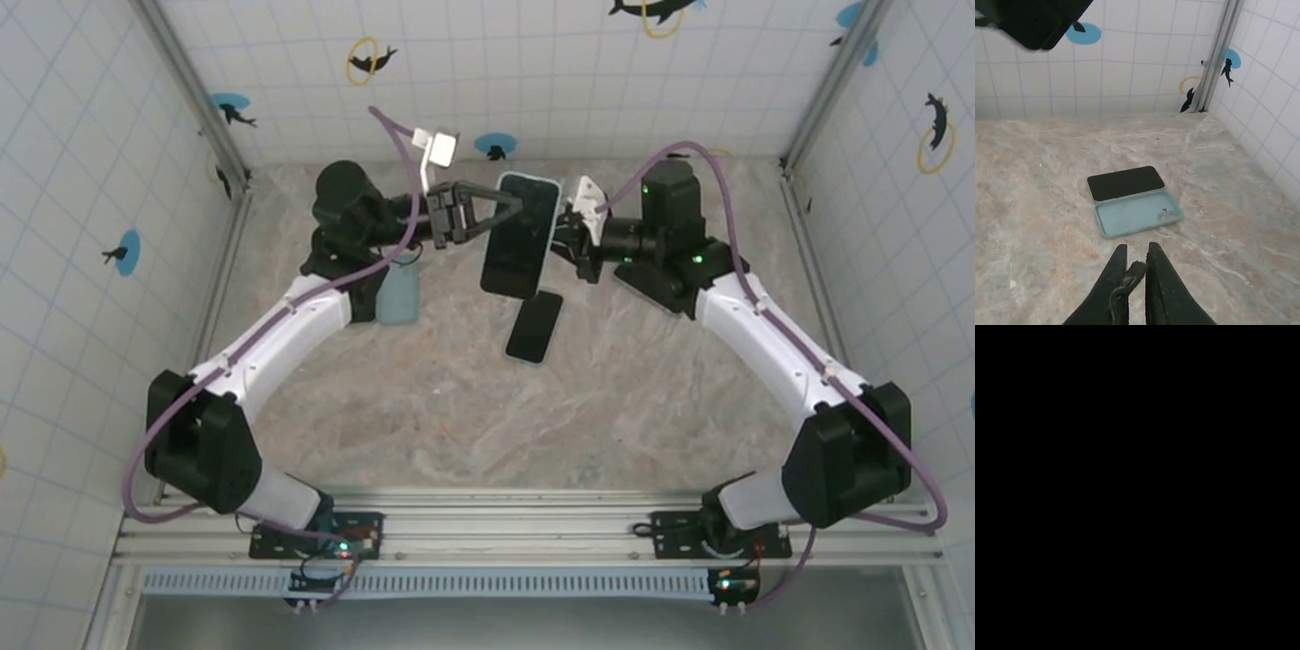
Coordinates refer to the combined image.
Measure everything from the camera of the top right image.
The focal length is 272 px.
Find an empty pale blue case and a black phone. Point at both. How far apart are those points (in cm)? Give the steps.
Empty pale blue case: pixel (1137, 213), depth ≈ 49.0 cm
Black phone: pixel (1125, 183), depth ≈ 53.3 cm
Gap in the image plane ≈ 5.5 cm
Depth gap = 53.3 − 49.0 = 4.3 cm
Straight-line distance = √(gap in the image plane² + depth gap²) = √(5.5² + 4.3²) = 7.0 cm
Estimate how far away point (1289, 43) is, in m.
0.557
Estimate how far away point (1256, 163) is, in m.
0.653
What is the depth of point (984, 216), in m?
0.446
